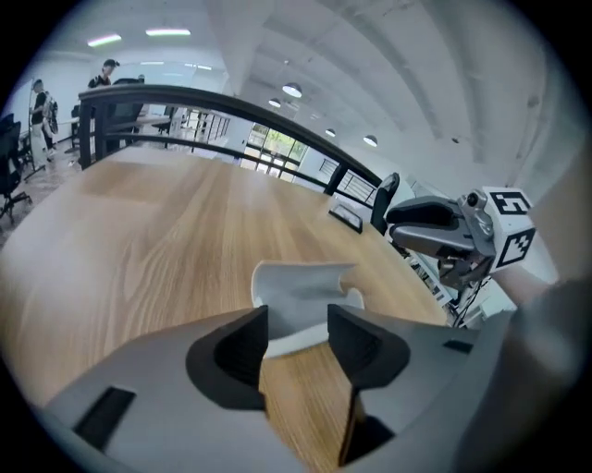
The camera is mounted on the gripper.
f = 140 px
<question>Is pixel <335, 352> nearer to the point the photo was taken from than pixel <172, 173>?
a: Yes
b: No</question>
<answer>a: Yes</answer>
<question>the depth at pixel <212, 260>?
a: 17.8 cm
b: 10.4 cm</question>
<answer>a: 17.8 cm</answer>
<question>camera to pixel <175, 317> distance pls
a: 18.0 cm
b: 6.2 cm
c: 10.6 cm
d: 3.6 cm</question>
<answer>c: 10.6 cm</answer>
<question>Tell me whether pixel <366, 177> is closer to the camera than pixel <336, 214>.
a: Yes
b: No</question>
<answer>b: No</answer>
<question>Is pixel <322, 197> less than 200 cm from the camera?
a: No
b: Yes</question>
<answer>b: Yes</answer>
